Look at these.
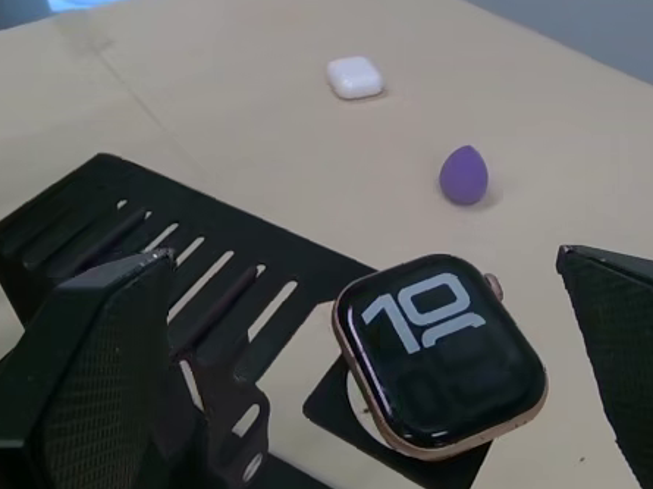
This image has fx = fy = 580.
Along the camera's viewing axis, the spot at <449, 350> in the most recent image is 11 centimeters out.
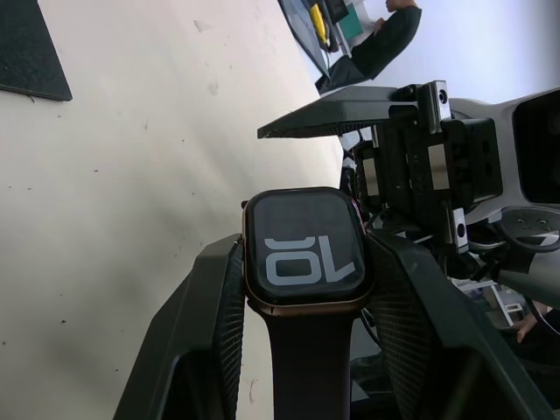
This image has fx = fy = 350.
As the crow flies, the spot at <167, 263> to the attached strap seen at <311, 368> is 10 centimeters.
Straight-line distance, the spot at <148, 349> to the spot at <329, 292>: 4 centimeters.
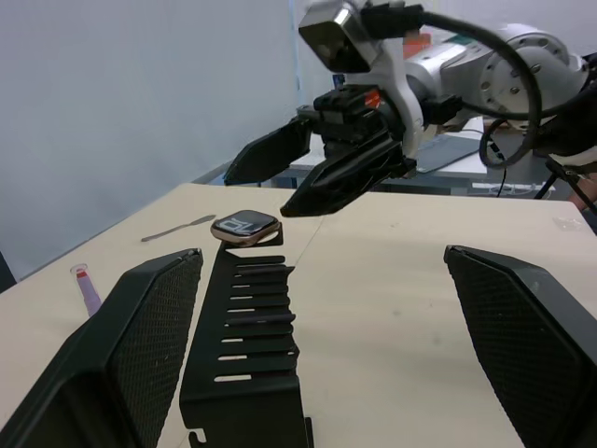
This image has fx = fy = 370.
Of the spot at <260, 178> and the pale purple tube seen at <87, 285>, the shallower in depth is the spot at <260, 178>.
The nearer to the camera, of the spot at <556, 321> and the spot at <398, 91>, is the spot at <556, 321>.
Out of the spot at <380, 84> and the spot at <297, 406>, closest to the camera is the spot at <297, 406>.
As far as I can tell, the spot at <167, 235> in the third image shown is 67 centimeters from the camera.
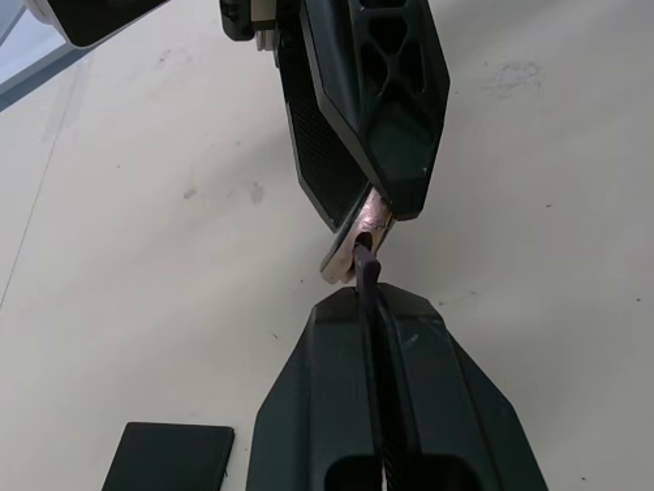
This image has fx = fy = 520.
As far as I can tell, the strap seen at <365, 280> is 9 centimeters from the camera.
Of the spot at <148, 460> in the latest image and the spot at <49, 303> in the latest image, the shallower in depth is the spot at <148, 460> in the latest image.
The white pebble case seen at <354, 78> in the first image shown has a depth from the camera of 52 centimeters.
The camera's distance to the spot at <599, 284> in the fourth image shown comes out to 16 centimeters.
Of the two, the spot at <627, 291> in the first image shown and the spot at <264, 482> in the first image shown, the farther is the spot at <264, 482> in the first image shown.
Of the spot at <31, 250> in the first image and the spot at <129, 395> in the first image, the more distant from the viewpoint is the spot at <31, 250> in the first image.
